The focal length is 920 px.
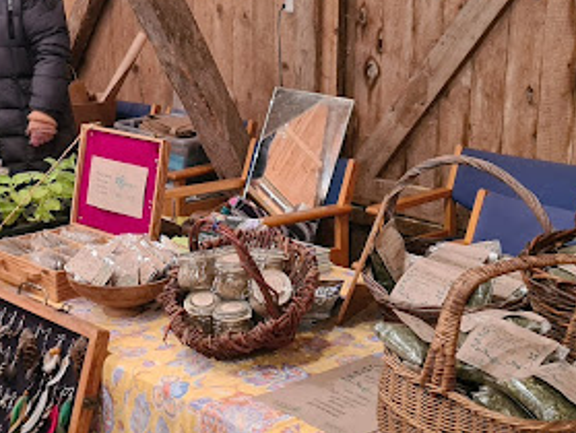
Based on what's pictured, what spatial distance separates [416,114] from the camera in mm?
3551

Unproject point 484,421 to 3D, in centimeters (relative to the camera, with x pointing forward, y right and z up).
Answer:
(110, 23, -24)

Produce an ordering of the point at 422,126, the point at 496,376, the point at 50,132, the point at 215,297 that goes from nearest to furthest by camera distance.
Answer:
the point at 496,376 → the point at 215,297 → the point at 50,132 → the point at 422,126

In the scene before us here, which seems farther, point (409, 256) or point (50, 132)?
point (50, 132)

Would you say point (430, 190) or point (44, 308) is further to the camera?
point (430, 190)

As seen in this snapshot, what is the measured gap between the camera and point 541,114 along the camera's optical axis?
327 cm

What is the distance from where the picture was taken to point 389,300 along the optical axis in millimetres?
1472

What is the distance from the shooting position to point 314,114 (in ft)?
11.2

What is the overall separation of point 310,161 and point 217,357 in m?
1.83

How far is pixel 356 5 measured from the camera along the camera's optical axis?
367cm

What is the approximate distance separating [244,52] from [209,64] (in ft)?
3.47

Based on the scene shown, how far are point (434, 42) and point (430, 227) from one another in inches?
27.3

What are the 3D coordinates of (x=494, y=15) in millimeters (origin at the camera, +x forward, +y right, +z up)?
(3268, 711, 700)

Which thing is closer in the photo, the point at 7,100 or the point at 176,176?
the point at 7,100

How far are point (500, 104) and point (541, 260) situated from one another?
2.24 m

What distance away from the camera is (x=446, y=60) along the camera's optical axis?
11.2ft

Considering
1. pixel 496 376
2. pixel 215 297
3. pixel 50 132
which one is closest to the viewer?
pixel 496 376

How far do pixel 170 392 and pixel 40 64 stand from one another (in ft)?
5.90

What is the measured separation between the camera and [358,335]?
1752 millimetres

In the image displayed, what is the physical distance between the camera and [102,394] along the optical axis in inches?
64.0

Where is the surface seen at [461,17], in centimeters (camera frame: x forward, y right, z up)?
(335, 61, 71)

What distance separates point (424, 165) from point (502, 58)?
180cm

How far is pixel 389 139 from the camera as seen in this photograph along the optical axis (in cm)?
365
